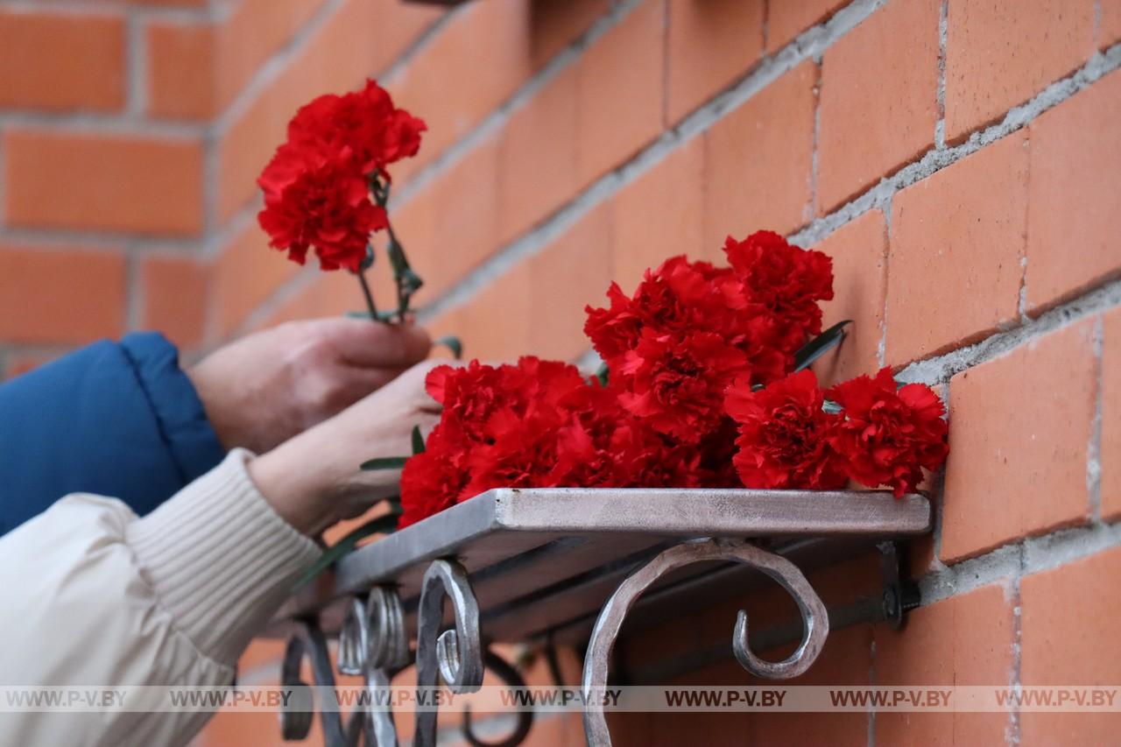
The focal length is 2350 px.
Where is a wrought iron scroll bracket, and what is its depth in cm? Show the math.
Pixel: (739, 631)
Edge pixels: (584, 658), (811, 587)
Size in pixels = √((811 − 584)² + (658 − 587)²) = 238 px
Physical size ≈ 11.1 cm
Distance from the camera = focal length × physical size ÷ size in pixels = 2350 × 11.1 ÷ 238 = 109.6 cm
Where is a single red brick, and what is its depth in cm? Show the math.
Pixel: (1020, 443)
Edge pixels: (969, 555), (1074, 324)
Size in pixels = √((1074 − 969)² + (555 − 324)²) = 254 px
Physical size ≈ 11.6 cm
Distance from the camera = focal length × physical size ÷ size in pixels = 2350 × 11.6 ÷ 254 = 107.3 cm
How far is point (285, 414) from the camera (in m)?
1.602
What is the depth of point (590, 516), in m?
1.053
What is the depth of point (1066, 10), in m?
1.069
